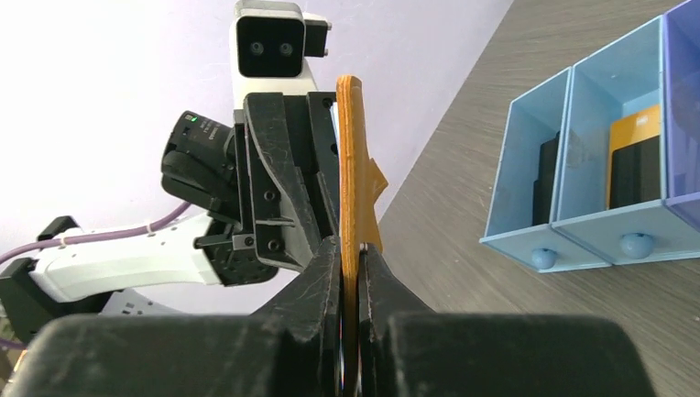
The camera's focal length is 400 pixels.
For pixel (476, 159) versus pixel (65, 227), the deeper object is pixel (476, 159).
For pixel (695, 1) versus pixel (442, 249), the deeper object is pixel (442, 249).
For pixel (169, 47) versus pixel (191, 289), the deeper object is pixel (191, 289).
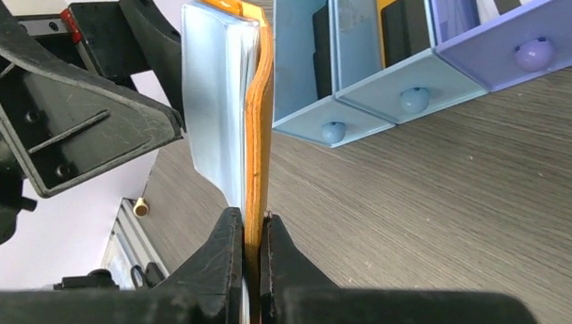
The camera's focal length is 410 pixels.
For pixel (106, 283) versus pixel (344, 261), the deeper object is pixel (106, 283).
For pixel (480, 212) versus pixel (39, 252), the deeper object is pixel (39, 252).
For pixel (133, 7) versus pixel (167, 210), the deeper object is pixel (167, 210).
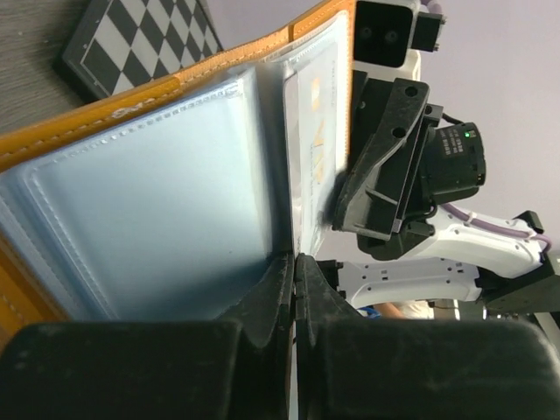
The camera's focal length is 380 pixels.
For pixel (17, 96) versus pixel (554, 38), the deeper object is pixel (554, 38).
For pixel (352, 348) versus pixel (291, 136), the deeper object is pixel (291, 136).
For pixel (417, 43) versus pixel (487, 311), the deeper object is pixel (487, 311).
